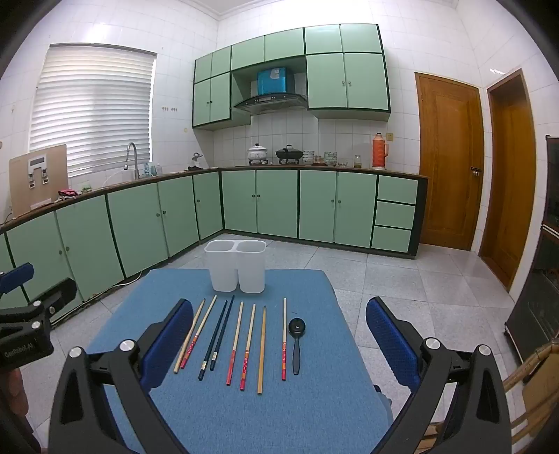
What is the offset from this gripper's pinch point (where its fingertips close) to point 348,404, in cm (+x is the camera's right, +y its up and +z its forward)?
(10.4, -21.9, 11.4)

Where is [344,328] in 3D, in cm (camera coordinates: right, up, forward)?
(13.9, -19.4, 41.6)

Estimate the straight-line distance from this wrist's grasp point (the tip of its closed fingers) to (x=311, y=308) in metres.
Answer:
0.390

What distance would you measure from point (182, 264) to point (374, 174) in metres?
1.877

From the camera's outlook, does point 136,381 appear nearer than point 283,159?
Yes

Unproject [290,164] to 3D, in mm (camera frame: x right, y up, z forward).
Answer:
(116, 757, 2119)

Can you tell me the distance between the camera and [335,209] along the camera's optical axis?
6.346ft

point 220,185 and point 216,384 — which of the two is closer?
point 216,384

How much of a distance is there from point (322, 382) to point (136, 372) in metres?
0.330

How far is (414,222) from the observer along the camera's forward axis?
165.2 centimetres

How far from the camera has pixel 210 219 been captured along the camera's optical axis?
2304 millimetres

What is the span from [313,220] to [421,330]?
140.2 cm

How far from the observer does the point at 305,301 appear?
51.3cm

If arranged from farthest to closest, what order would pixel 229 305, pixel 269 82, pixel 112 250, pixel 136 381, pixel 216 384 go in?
pixel 269 82
pixel 112 250
pixel 229 305
pixel 216 384
pixel 136 381

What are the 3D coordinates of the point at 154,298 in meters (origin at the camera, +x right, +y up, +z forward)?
(-0.343, -0.167, 0.502)

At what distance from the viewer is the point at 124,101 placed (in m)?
1.421

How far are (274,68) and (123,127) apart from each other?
5.791 ft

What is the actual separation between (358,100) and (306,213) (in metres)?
1.225

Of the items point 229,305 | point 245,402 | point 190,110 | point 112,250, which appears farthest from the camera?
point 190,110

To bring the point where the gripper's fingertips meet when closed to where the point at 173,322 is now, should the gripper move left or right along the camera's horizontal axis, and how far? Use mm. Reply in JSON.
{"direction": "left", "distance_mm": 51}

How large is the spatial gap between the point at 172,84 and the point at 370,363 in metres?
3.207

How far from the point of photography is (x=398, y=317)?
108.8cm

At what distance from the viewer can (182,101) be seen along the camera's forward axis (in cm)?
212.5

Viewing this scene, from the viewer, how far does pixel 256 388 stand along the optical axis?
0.930ft

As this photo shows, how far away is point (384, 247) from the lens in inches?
72.90

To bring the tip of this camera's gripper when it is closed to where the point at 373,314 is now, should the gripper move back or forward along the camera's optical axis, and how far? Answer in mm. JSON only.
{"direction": "back", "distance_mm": 30}

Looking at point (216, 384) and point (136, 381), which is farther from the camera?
point (216, 384)
